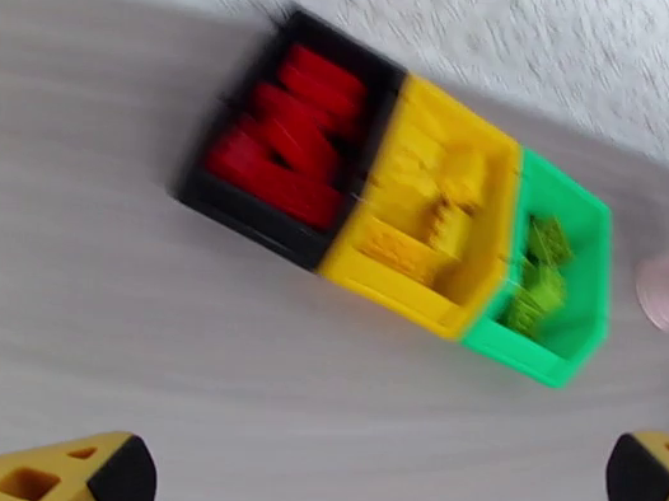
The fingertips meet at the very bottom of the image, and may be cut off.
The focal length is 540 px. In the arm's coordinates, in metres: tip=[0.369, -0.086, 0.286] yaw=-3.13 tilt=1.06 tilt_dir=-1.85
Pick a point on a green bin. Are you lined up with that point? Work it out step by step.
Green bin: pixel (575, 331)
Where the gripper would land if lowered straight down: (173, 479)
Gap right in the picture ≈ 0.325 m
Gap up in the picture ≈ 0.132 m
Picture right, in the arm's axes = (cos(yaw), sin(yaw)) = (cos(-3.13), sin(-3.13)) = (-1.000, -0.012)
Picture up, in the arm's axes = (-sin(yaw), cos(yaw)) = (0.012, -1.000)
Move = gap right × picture right + gap up × picture up = 0.325 × (-1.000, -0.012) + 0.132 × (0.012, -1.000) = (-0.323, -0.136) m
Goal = tip + move = (0.369, -0.086) + (-0.323, -0.136) = (0.046, -0.222) m
Distance to move = √((-0.323)² + (-0.136)²) = 0.350 m
Lined up (within 0.02 m)? 0.350 ≥ 0.02, so no
